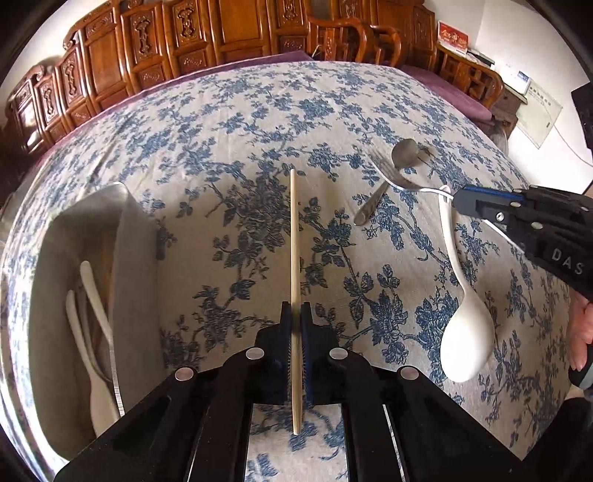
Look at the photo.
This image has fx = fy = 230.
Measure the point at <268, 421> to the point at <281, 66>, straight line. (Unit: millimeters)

588 mm.

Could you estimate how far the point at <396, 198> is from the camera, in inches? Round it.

8 in.

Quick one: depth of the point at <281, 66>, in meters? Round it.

0.39 m.

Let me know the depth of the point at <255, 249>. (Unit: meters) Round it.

0.17 m.

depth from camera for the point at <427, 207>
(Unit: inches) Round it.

7 in.

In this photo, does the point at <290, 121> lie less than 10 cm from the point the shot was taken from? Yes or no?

No.

